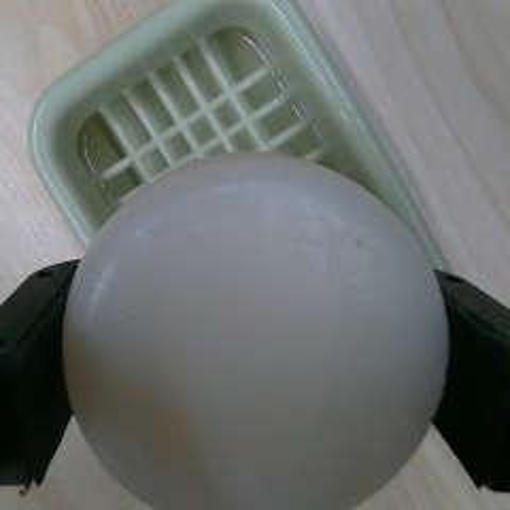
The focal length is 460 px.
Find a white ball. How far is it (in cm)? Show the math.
Location: (256, 351)
Opposite edges: (64, 331), (445, 331)
Size in pixels = 445 - 64 = 381 px
True size ≈ 6.3 cm
Depth = focal length · true size / size in pixels = 460 · 6.3 / 381 = 7.6 cm
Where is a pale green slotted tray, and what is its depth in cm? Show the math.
Location: (215, 81)
Opposite edges: (35, 112), (375, 134)
Size in pixels = √((375 - 35)² + (134 - 112)²) = 341 px
True size ≈ 9.3 cm
Depth = focal length · true size / size in pixels = 460 · 9.3 / 341 = 12.5 cm
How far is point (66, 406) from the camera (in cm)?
8.4
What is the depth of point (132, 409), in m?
0.076
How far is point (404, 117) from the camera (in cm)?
15.3
